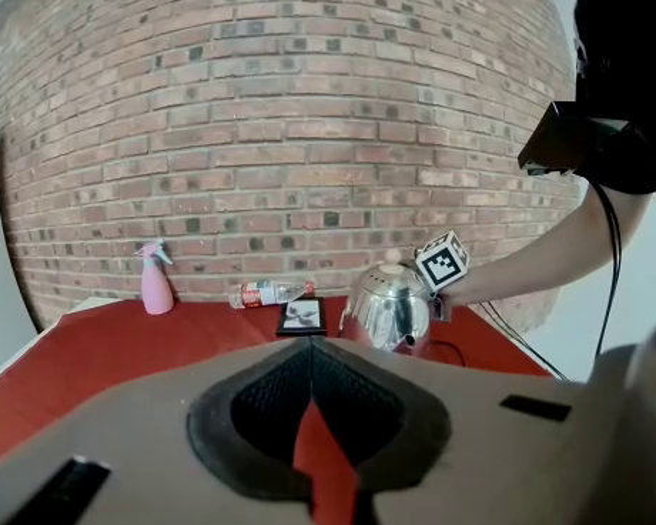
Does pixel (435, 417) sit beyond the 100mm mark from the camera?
nope
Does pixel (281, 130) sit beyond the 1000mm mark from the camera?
nope
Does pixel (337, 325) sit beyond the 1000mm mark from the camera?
nope
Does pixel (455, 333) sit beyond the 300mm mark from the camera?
yep
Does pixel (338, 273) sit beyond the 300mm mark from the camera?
yep
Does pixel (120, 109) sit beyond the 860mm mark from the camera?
nope
